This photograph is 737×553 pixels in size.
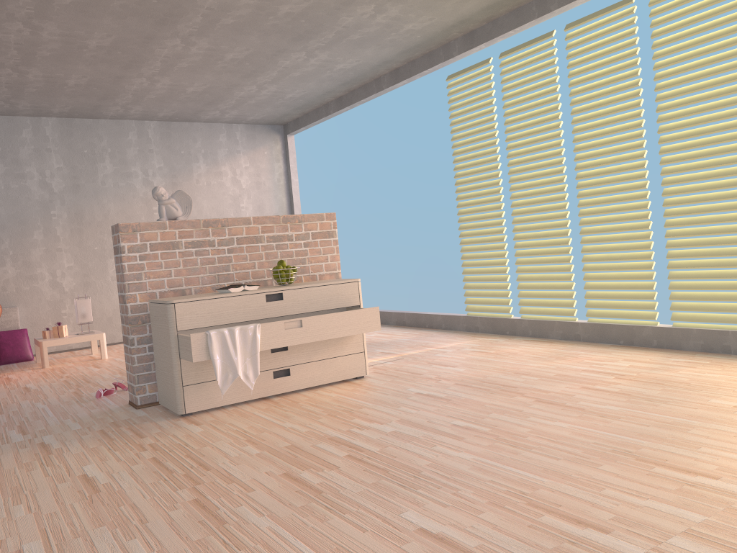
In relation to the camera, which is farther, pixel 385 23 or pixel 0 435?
pixel 385 23

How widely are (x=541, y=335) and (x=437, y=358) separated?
960 mm

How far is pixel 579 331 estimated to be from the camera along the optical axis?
4548mm

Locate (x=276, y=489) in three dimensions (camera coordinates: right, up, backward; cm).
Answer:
(-31, -72, -216)

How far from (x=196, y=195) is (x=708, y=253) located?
5588 mm

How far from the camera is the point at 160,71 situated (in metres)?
5.49

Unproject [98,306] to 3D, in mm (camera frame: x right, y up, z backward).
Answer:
(-2929, -325, -6935)

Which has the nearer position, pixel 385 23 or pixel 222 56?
pixel 385 23

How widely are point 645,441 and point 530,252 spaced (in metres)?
2.73

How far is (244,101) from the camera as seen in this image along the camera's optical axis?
267 inches

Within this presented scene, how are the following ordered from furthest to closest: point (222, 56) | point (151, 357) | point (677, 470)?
point (222, 56) > point (151, 357) > point (677, 470)

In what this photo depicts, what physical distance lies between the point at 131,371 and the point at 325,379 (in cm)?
111

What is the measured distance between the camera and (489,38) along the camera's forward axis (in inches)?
197

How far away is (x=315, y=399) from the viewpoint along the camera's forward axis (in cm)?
347

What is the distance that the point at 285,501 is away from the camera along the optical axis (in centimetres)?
205

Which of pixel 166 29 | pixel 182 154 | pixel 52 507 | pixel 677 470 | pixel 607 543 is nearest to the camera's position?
pixel 607 543

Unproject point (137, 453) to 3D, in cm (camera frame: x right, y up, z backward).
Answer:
(-99, -76, -273)

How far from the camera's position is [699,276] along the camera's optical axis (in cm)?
380

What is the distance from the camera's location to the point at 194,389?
3.34m

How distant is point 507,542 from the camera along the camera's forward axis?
1.64 meters

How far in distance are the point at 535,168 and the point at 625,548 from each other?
11.8ft

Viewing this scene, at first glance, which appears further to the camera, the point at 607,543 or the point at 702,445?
the point at 702,445

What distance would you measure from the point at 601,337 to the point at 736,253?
1.07 m
